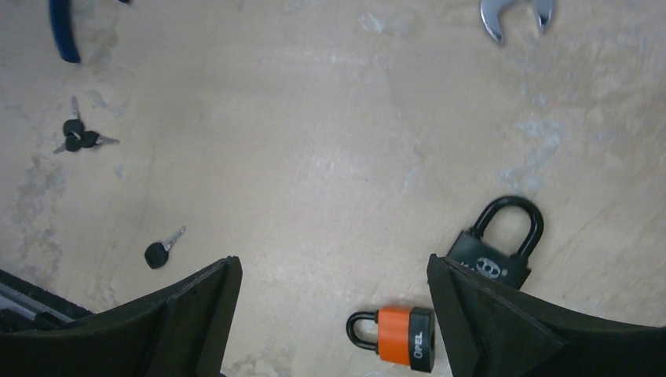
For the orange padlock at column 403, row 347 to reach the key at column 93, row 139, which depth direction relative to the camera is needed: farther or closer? farther
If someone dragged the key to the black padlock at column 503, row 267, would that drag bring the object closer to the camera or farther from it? closer
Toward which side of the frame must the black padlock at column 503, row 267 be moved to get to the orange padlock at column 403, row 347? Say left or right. left
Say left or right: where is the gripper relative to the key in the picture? right
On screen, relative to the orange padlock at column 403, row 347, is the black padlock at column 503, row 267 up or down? up
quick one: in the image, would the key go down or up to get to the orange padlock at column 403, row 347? down
